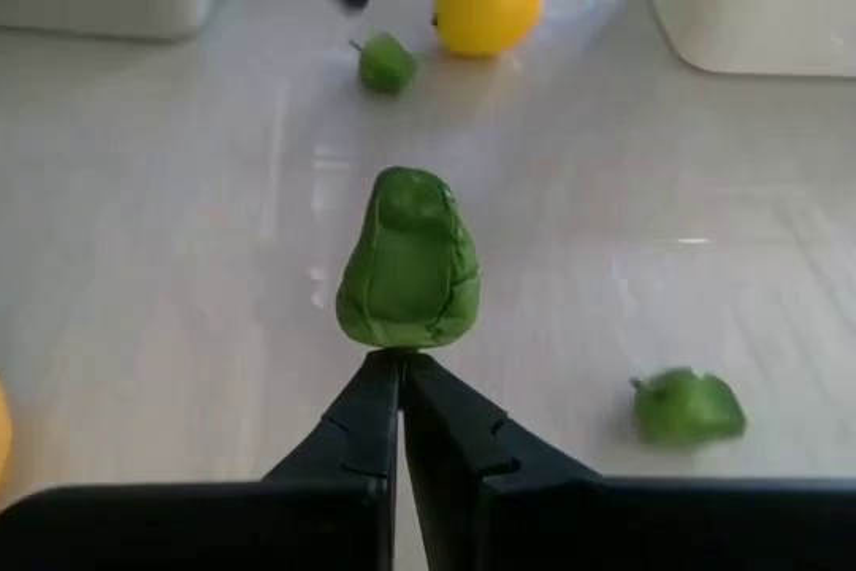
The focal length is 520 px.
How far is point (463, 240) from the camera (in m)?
0.11
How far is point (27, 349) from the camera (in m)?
0.22
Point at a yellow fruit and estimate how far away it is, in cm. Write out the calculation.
Position in the image: (492, 30)
Edges: (438, 27), (531, 27)
Apparent size = 531 − 438 = 93 px
True size ≈ 5.8 cm
Distance = focal length × true size / apparent size = 520 × 5.8 / 93 = 32.4 cm
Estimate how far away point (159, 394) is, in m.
0.21
